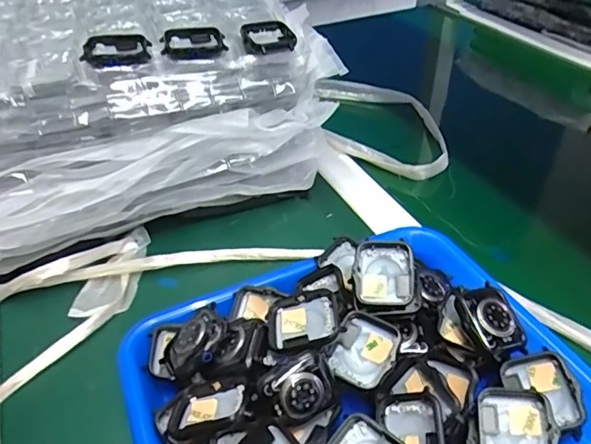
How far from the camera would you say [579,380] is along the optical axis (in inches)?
11.38

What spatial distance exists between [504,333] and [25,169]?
358mm

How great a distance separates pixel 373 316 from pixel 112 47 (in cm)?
27.5

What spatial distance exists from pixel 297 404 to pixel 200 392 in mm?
57

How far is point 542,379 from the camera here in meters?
0.300

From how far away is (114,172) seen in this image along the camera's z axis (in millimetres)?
399

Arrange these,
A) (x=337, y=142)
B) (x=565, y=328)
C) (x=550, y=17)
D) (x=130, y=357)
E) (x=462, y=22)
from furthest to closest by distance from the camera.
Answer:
1. (x=462, y=22)
2. (x=550, y=17)
3. (x=337, y=142)
4. (x=565, y=328)
5. (x=130, y=357)

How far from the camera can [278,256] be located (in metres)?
0.415

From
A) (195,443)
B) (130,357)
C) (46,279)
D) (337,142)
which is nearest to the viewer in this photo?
(195,443)

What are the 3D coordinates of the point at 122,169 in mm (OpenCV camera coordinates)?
(-135, -41, 399)

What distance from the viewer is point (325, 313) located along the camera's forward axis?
306mm

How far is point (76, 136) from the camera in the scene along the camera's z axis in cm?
38.4

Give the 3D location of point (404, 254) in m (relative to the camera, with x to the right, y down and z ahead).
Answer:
(0.071, 0.021, 0.334)

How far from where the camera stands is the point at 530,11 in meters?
0.783

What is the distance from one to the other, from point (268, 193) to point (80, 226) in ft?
0.527

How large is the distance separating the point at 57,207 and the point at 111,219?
42mm

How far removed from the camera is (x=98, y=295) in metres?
0.398

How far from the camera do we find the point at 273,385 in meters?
0.278

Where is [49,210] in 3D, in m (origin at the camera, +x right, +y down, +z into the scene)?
(-0.189, -0.009, 0.391)

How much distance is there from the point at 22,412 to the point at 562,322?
0.375 m

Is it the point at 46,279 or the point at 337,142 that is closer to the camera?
the point at 46,279

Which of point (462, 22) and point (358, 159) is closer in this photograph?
point (358, 159)

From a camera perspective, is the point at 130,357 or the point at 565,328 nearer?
the point at 130,357
